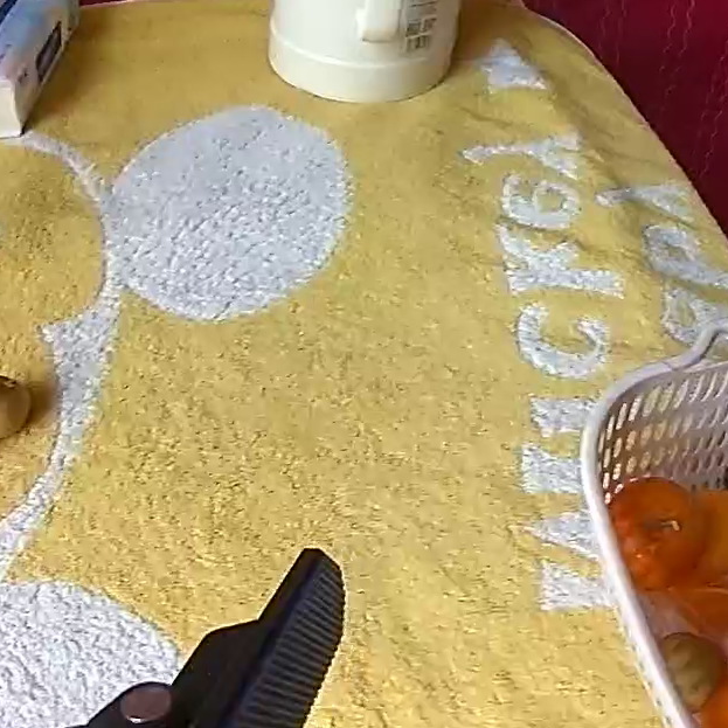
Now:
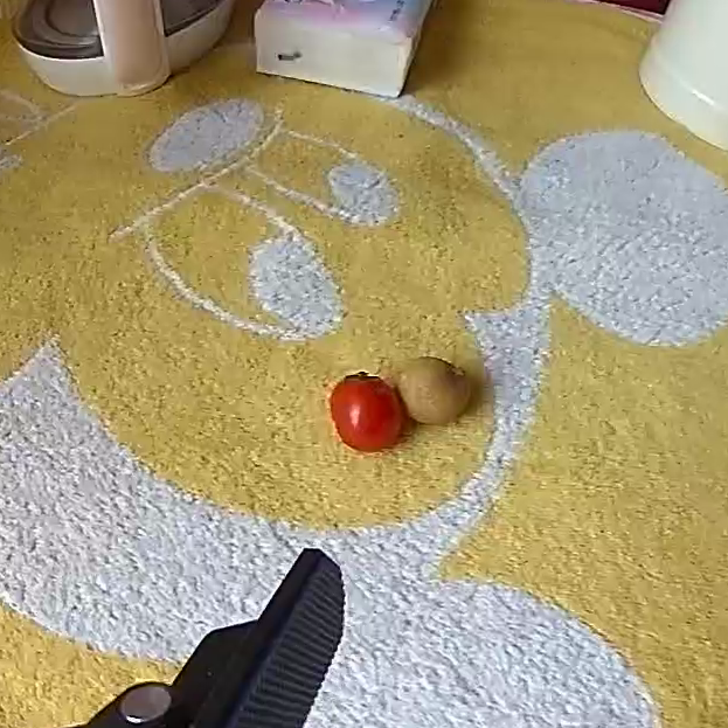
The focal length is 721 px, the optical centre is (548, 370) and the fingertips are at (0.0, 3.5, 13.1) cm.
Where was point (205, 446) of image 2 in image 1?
out of view
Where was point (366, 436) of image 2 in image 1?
out of view
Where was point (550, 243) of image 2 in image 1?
[126, 240]
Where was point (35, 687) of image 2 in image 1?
out of view
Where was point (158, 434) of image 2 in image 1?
out of view
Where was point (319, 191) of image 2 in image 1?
out of view
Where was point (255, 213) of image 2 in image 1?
out of view
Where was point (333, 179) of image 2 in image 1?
out of view
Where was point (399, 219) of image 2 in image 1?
out of view
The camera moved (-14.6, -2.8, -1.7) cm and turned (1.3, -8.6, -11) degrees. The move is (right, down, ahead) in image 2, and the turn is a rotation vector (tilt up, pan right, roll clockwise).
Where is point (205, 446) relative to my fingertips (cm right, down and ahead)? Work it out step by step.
Same point in image 1: out of view, so can't triangulate
Depth ~ 25.8 cm
Right of the camera ~ -13.4 cm
Down from the camera ~ 3.0 cm
Offset = (right, down, depth) - fingertips = (-13.4, 3.0, 25.8) - (0.0, 3.5, 13.1) = (-13.4, -0.5, 12.7) cm
Would closing now pinch that exact spot? no
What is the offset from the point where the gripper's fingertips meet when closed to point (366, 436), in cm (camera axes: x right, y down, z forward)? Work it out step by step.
Same point in image 1: out of view, so can't triangulate
Depth ~ 26.4 cm
Right of the camera ~ -6.8 cm
Down from the camera ~ 2.5 cm
Offset = (right, down, depth) - fingertips = (-6.8, 2.5, 26.4) - (0.0, 3.5, 13.1) = (-6.8, -1.0, 13.3) cm
Would closing now pinch that exact spot? no
